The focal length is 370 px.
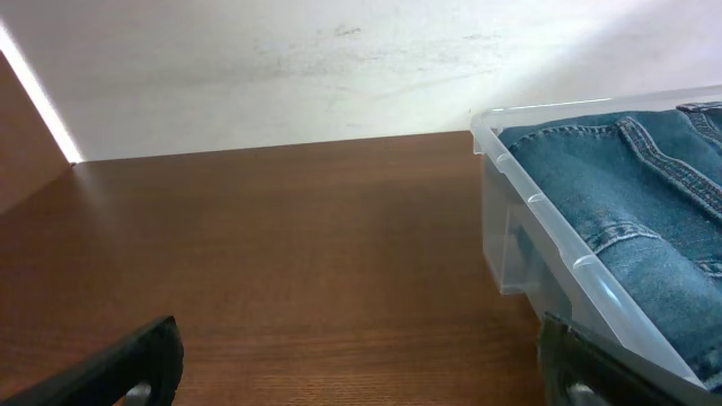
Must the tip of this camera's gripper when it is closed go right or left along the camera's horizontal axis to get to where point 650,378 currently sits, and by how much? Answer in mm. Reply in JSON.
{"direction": "right", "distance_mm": 49}

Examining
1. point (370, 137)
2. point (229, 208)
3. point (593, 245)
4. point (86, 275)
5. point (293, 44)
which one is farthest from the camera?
point (370, 137)

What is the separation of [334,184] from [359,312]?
0.229m

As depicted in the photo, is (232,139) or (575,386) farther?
(232,139)

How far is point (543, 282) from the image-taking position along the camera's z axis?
0.889ft

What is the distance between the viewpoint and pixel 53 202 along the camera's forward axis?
555 millimetres

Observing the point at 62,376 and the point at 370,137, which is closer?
the point at 62,376

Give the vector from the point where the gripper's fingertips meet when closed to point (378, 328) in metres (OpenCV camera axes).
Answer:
(0.014, 0.069, 0.207)

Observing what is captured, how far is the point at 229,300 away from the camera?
0.345 metres

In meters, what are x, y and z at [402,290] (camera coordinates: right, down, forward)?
(0.037, 0.079, 0.334)

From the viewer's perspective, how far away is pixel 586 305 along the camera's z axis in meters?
0.155

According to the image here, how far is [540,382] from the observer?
250 mm

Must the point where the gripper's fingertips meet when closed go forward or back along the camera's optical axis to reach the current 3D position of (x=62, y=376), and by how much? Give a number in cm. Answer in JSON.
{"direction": "back", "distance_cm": 3.1}

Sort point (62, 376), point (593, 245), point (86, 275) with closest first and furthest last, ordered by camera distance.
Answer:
point (62, 376)
point (593, 245)
point (86, 275)

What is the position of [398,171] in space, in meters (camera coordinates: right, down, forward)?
(0.052, -0.045, 0.516)

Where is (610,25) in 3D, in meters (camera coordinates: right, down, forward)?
(0.354, -0.254, 0.515)

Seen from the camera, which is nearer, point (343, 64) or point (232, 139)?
point (343, 64)

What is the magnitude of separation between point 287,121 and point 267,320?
1.260 ft

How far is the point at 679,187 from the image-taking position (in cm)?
21.4

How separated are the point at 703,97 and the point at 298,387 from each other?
1.261 ft

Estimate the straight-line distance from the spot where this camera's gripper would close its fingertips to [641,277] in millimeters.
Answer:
127

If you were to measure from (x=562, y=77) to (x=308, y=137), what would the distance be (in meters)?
0.414

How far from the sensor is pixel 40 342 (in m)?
0.327

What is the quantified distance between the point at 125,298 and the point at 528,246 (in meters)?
0.376

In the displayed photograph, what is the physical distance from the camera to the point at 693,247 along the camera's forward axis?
7.43 inches

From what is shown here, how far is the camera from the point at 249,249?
40.7 centimetres

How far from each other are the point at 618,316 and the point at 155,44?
0.657 m
